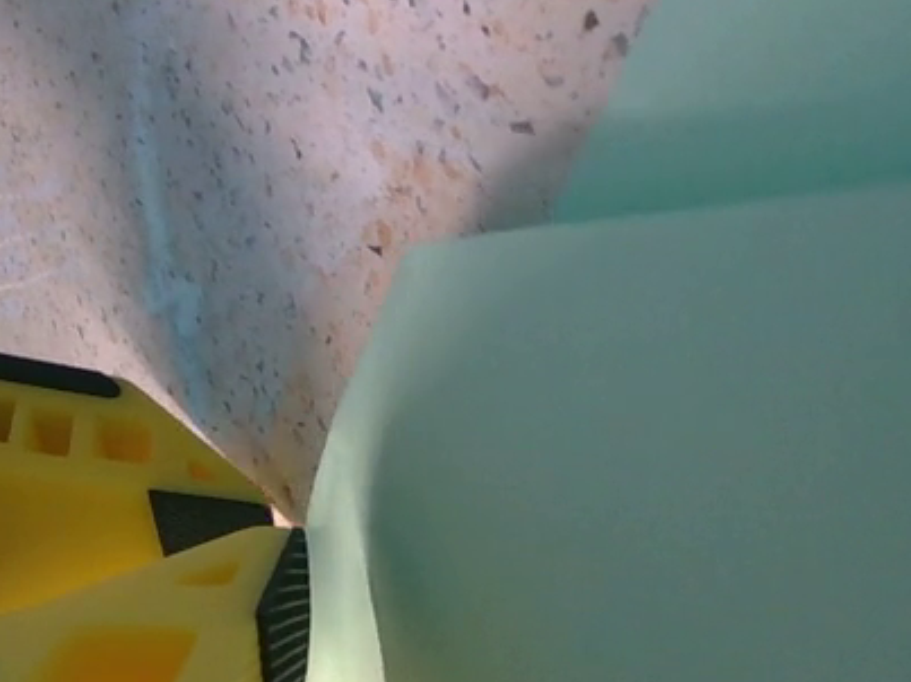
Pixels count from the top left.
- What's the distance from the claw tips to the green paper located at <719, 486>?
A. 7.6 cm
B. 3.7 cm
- B
